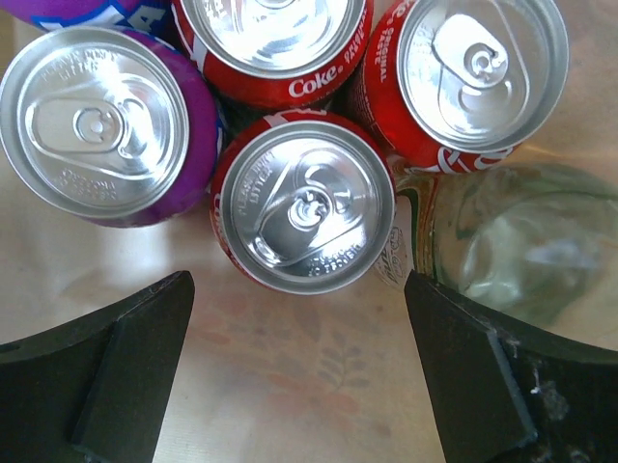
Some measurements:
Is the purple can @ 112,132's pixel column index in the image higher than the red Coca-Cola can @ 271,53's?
no
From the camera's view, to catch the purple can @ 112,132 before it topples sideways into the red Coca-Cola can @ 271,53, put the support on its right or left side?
right
